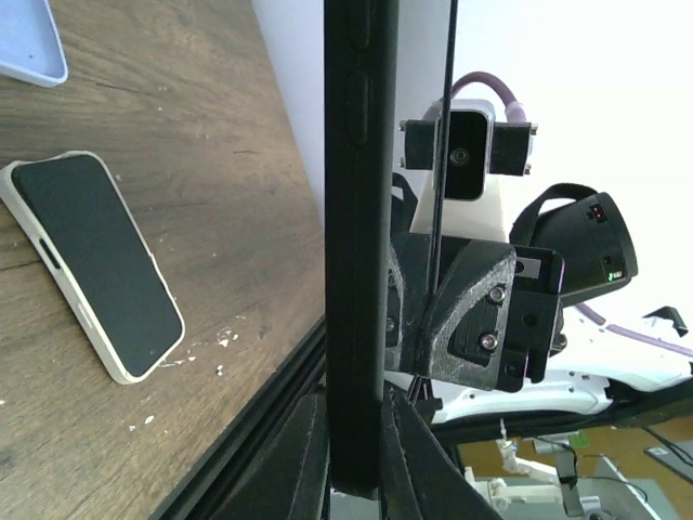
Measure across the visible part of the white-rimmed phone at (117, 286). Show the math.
Physical size: about 14.9 cm
Edge pixels: (41, 161), (162, 359)
Size in the image = sqrt((162 - 41)^2 + (359 - 161)^2) = 232 px
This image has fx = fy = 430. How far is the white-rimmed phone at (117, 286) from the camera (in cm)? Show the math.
Distance = focal length * physical size / size in the image = 430 * 14.9 / 232 = 27.6 cm
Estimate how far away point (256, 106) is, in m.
0.60
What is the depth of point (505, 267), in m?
0.17
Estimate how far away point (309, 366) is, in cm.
55.2
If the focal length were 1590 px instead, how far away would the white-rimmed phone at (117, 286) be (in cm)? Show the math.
Distance = focal length * physical size / size in the image = 1590 * 14.9 / 232 = 102.1 cm
